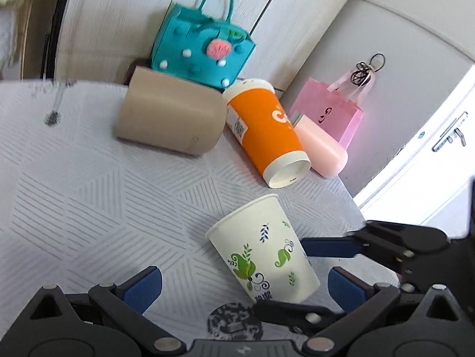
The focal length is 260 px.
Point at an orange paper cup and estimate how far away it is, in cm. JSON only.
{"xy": [269, 132], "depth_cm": 29.8}
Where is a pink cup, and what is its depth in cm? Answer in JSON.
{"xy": [321, 146], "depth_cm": 38.0}
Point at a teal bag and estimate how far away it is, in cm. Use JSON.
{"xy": [201, 51], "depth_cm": 68.2}
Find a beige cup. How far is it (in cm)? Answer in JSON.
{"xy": [171, 113], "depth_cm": 22.6}
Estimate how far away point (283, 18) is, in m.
0.857
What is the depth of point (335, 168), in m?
0.394
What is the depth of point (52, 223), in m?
0.162
